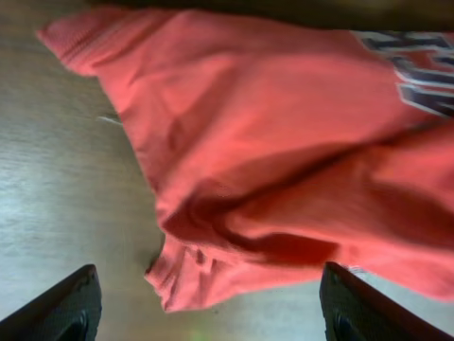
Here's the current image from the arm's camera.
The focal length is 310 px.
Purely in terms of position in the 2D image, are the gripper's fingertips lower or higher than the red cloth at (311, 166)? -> Lower.
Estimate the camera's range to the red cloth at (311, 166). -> 15.9 centimetres.
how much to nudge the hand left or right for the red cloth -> Right by 5.2 centimetres.
